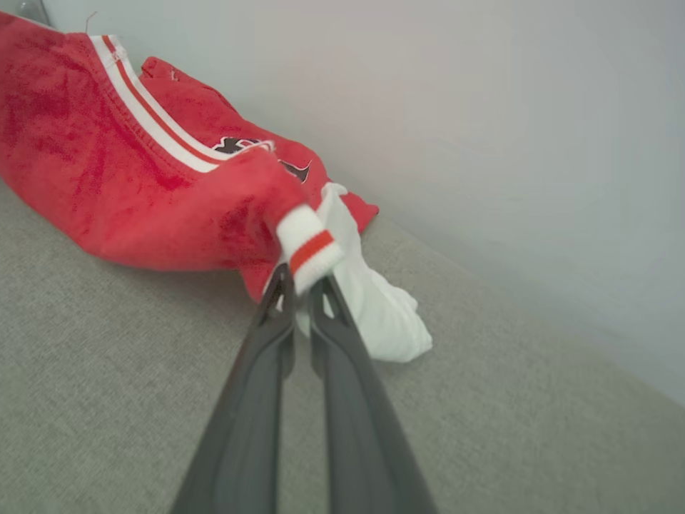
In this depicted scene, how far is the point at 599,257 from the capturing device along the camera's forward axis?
1.375 ft

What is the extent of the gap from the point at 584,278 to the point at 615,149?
160 mm

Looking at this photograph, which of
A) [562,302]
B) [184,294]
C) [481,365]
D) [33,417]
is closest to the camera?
[33,417]

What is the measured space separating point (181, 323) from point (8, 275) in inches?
4.47

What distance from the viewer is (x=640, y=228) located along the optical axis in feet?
1.255

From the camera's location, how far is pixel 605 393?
0.918ft

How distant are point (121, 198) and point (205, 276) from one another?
7.1 cm

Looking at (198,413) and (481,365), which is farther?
(481,365)

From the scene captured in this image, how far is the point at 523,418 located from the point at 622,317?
304 millimetres

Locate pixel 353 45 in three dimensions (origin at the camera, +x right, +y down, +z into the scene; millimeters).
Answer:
(12, -244, 399)

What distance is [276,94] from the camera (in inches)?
19.12

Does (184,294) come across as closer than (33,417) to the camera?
No

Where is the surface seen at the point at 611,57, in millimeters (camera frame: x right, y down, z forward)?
(229, -170, 311)

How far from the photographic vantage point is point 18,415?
0.150 metres

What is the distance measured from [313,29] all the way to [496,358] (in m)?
0.401

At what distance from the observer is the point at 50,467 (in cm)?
14.3

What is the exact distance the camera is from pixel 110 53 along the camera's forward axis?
186 mm

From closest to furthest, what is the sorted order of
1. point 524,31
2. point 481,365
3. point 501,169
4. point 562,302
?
point 481,365 < point 524,31 < point 501,169 < point 562,302

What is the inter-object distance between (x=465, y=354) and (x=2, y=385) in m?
0.281

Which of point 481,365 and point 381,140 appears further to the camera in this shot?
point 381,140

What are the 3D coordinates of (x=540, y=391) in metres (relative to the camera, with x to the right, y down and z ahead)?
(0.138, 0.094, 0.259)

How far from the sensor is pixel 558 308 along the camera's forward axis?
48.4 cm

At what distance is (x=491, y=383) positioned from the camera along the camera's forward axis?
0.817 ft
